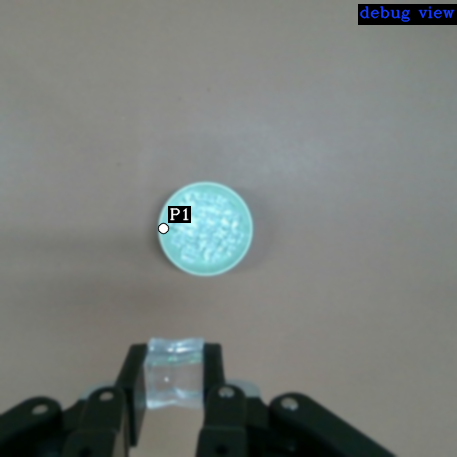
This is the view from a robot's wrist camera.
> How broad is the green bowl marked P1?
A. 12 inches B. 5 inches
B
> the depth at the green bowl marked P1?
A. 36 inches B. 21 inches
B
